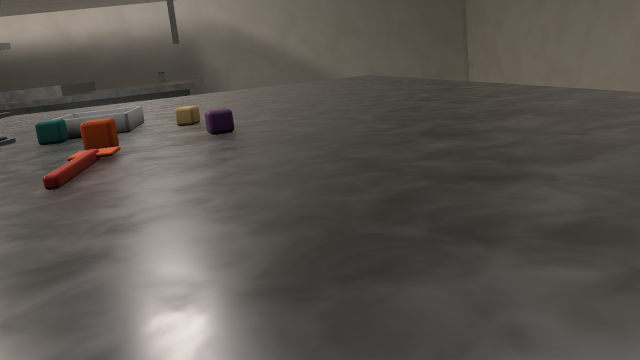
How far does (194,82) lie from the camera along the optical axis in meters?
4.748

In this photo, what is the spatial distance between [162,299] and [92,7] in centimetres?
645.3

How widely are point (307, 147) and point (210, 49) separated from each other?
253.62 inches

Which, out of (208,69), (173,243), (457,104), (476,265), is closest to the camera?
(476,265)

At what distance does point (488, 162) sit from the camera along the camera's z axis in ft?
1.486

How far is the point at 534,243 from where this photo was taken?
0.879ft

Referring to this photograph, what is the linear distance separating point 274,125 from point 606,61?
4.450 metres

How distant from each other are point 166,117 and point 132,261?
3.327 ft

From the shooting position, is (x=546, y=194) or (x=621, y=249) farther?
(x=546, y=194)

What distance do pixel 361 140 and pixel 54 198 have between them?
1.015 feet

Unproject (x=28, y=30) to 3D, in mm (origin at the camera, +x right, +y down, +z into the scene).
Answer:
(-3205, -1644, 6453)

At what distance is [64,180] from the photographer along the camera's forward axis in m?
0.558

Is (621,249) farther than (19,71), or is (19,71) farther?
(19,71)

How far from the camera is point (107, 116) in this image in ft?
3.323

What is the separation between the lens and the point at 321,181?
0.451 m

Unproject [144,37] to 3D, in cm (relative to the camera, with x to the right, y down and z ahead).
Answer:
(-198.7, -161.3, 664.4)

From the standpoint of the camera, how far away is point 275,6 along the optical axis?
6791 millimetres

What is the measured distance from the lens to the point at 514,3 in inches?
232.72

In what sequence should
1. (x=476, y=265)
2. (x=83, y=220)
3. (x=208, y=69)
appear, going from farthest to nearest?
(x=208, y=69)
(x=83, y=220)
(x=476, y=265)

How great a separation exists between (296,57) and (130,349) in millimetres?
6899

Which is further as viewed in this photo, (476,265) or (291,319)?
(476,265)

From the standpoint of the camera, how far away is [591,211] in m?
0.305

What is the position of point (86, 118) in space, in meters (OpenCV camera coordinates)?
(-0.401, -0.106, 1.008)
